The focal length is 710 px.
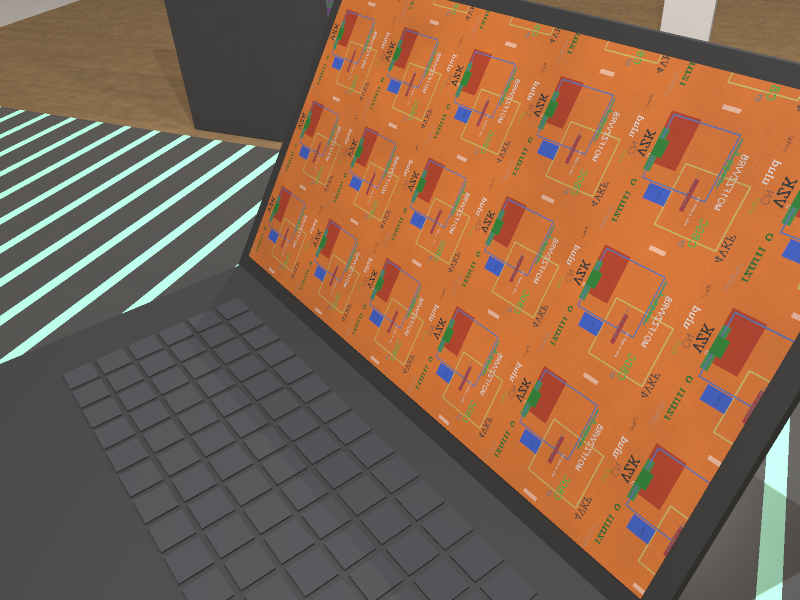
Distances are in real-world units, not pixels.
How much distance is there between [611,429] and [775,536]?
9.8 cm

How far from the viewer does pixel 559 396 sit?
0.986ft

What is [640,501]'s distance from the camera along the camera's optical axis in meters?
0.27

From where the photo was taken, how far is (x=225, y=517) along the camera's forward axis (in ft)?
1.04

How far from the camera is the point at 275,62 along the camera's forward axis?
96.16 inches

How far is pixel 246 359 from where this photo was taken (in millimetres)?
404

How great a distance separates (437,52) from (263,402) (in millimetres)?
207

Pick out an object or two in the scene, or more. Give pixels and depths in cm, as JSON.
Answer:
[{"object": "laptop", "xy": [443, 334], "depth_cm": 35.0}]

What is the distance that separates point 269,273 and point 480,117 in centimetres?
18.3

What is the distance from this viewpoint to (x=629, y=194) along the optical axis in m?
0.29

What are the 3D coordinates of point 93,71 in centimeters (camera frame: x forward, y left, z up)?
(346.0, 149.6, 111.6)

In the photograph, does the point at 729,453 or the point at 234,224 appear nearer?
the point at 729,453

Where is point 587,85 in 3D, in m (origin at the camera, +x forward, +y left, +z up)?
(0.307, -0.081, 0.093)

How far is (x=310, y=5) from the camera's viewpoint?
2.26 m

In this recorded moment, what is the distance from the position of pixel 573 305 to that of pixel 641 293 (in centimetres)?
3.1

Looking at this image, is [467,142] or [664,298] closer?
[664,298]

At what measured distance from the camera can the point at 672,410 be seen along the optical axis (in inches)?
10.47

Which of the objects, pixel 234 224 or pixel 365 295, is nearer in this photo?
pixel 365 295
